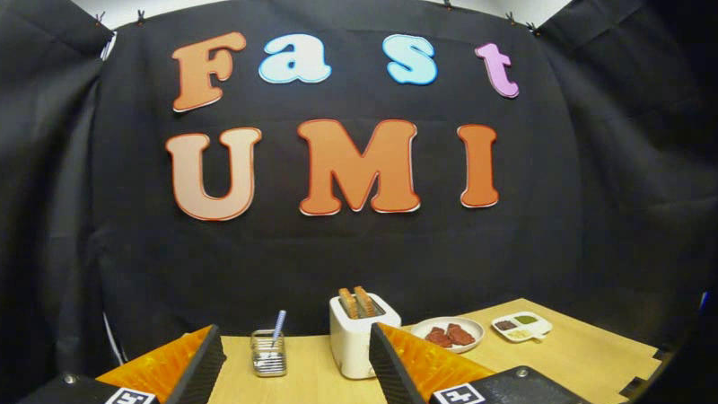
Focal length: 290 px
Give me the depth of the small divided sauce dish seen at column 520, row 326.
Looks like 66.1 cm.
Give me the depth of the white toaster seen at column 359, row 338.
Looks like 48.5 cm.
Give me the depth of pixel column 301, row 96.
Looks like 79.4 cm.
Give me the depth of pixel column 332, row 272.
Looks like 77.8 cm.
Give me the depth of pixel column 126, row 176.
Looks like 67.6 cm.
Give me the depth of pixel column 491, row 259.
Looks like 89.5 cm.
